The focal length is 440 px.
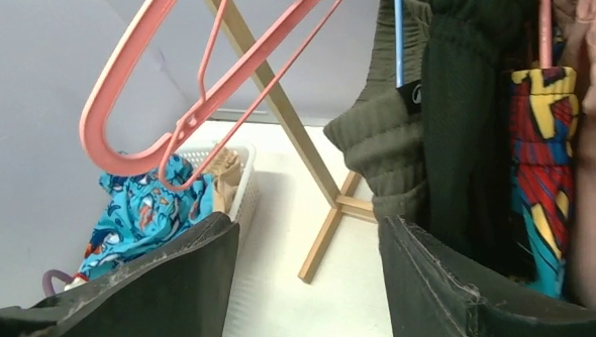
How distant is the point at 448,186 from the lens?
17.3cm

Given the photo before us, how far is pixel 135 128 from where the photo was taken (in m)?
0.94

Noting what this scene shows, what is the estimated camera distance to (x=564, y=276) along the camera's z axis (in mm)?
175

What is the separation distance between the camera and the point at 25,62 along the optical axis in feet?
2.43

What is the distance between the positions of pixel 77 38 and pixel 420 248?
86.7 cm

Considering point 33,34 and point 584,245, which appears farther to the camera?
point 33,34

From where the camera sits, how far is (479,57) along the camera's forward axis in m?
0.17

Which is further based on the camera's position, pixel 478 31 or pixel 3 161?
pixel 3 161

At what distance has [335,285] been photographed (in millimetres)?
648

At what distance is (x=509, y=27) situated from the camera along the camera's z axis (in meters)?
0.17

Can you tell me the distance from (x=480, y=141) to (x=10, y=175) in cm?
79.4

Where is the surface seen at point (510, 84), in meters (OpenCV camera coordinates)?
(0.093, -0.037, 0.185)

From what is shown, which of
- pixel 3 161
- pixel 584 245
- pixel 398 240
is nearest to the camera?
pixel 398 240

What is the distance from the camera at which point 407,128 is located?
199mm

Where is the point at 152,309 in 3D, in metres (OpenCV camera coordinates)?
(-0.025, 0.024, 0.075)

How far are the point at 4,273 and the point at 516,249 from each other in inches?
32.67

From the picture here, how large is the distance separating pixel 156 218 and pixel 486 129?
60.5cm

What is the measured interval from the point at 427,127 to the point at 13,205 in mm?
784

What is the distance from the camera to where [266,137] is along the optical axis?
35.28 inches

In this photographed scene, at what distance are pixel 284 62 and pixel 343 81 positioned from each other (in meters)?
0.11

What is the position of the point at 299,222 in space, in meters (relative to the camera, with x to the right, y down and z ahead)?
(0.004, 0.091, 0.738)

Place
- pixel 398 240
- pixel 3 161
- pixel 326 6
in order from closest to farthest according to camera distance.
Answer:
1. pixel 398 240
2. pixel 326 6
3. pixel 3 161

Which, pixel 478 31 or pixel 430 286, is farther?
pixel 478 31
